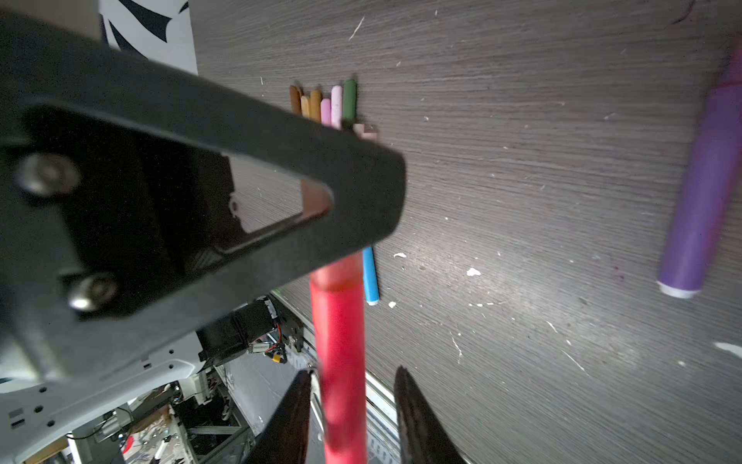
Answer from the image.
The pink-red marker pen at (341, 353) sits 0.03m from the gripper's fingertips.
